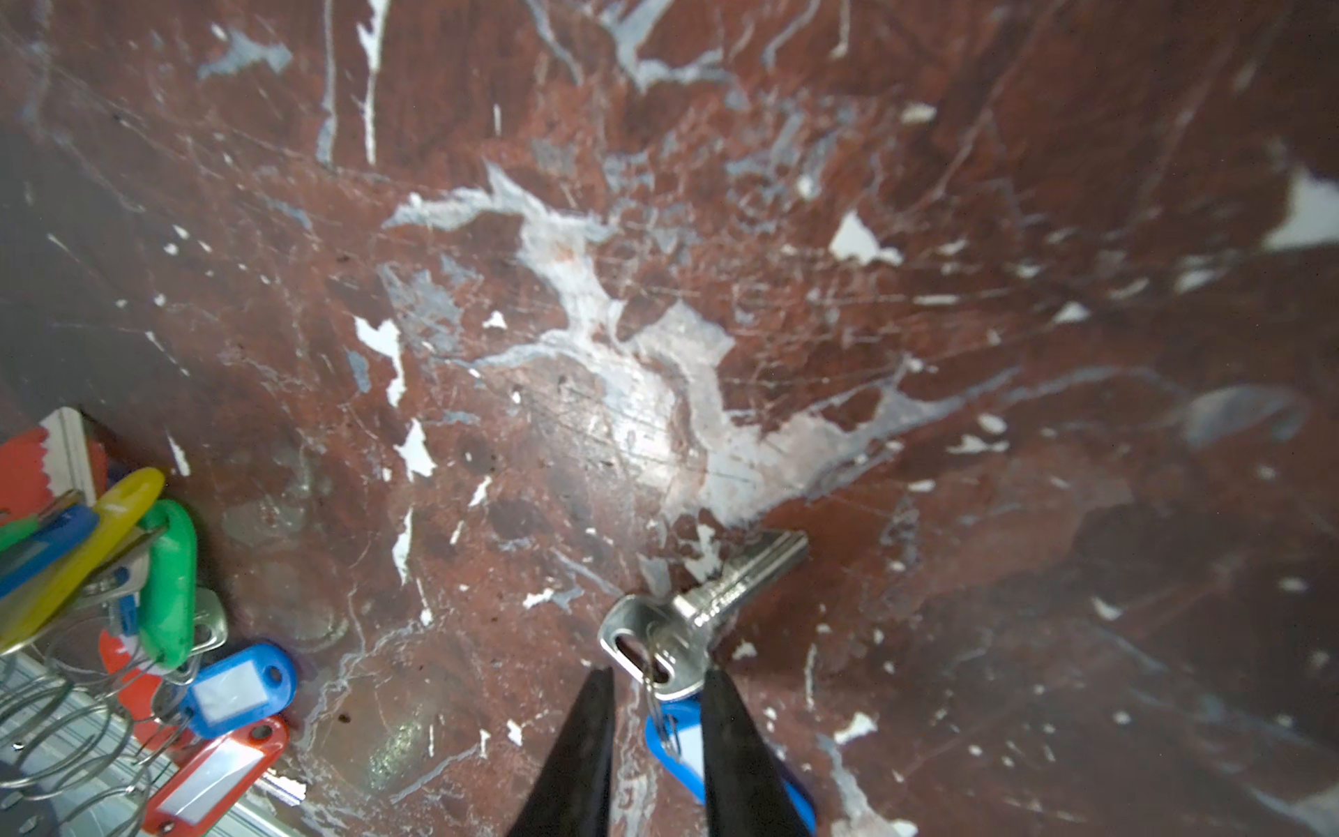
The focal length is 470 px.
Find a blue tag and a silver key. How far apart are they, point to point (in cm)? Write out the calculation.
Blue tag: pixel (244, 690), depth ≈ 15.3 cm
Silver key: pixel (676, 626), depth ≈ 9.8 cm
Offset across the image ≈ 14.4 cm
Depth offset = 15.3 - 9.8 = 5.5 cm
Distance = √(offset across the image² + depth offset²) = √(14.4² + 5.5²) = 15.4 cm
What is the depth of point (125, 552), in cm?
13.1
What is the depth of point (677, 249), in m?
0.073
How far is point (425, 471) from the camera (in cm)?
10.6
